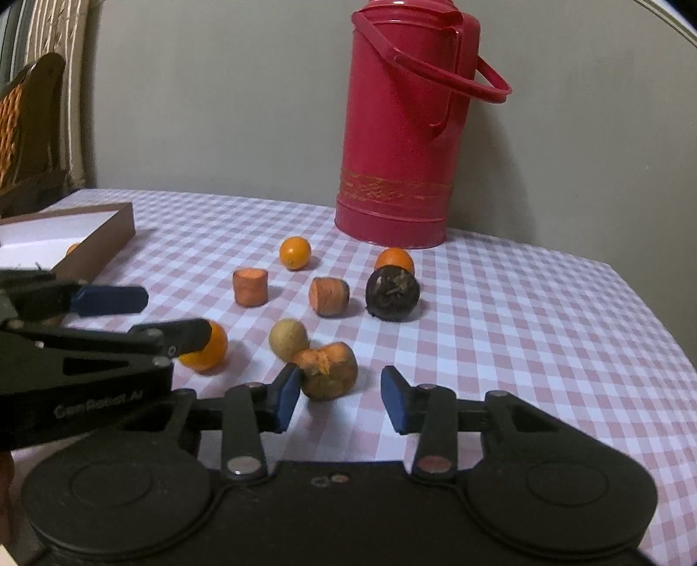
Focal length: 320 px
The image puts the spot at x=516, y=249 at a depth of 0.427 metres.
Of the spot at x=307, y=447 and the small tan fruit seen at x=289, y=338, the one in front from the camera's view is the spot at x=307, y=447.
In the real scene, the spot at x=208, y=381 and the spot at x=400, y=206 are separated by 0.277 metres, point to point.
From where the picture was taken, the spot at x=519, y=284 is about 0.329 metres away.
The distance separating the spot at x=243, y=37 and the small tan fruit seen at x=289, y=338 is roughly 0.543 metres.
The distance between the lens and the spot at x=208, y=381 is 0.182 metres.
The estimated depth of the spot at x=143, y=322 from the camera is 0.222 metres.
